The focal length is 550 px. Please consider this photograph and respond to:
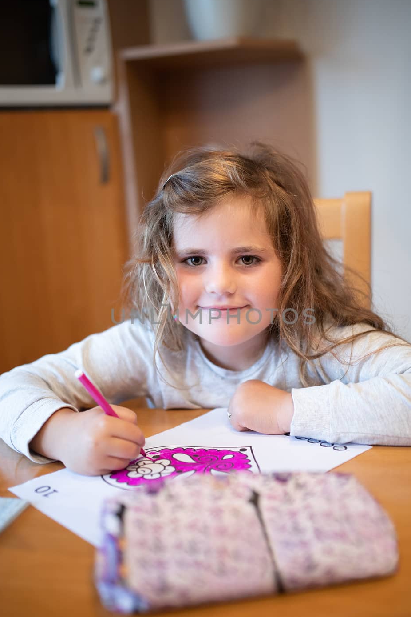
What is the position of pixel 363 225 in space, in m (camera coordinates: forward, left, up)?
(0.96, -0.27, 0.14)

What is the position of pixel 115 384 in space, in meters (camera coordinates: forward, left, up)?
(0.87, 0.14, -0.12)

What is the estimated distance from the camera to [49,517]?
0.49 meters

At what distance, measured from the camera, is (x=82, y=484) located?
554mm

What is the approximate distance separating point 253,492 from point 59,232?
4.43 feet

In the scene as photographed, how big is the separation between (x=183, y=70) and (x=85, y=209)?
25.7 inches

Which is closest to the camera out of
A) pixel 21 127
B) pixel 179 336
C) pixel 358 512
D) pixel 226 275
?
pixel 358 512

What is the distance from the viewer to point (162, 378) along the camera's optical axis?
873 mm

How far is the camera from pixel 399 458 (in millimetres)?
577

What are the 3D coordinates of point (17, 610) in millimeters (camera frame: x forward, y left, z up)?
(373, 127, -204)

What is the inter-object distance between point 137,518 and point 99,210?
1.38m

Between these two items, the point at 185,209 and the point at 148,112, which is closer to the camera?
the point at 185,209

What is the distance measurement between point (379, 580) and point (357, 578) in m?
0.02

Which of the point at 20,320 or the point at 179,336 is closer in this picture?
the point at 179,336

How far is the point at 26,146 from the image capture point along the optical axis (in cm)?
156

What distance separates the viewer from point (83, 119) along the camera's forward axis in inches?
63.8

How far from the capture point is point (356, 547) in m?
0.38

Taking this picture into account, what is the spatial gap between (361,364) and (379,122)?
112 cm

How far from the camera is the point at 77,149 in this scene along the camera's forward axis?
1.62m

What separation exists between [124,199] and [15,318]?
1.60 ft

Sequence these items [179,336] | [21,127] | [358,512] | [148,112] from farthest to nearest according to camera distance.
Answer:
[148,112]
[21,127]
[179,336]
[358,512]

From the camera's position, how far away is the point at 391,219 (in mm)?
1667

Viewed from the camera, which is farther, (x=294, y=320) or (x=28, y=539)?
(x=294, y=320)
